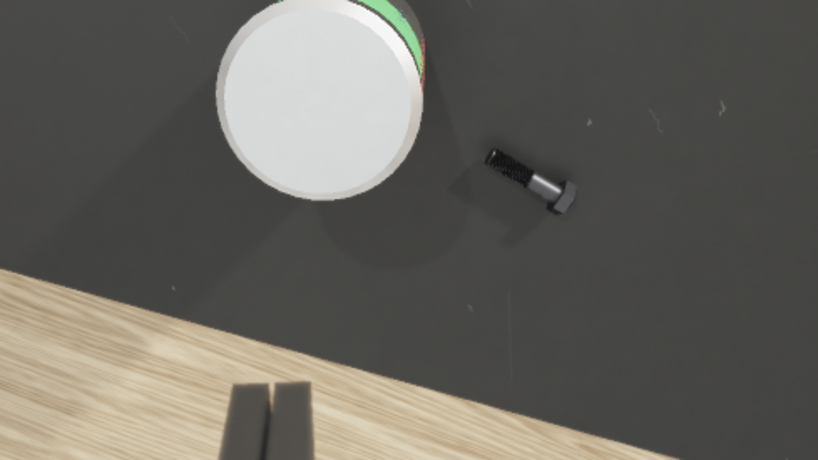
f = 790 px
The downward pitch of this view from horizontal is 68 deg.
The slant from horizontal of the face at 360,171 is 1 deg.
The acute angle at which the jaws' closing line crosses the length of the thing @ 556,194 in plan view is 31 deg.
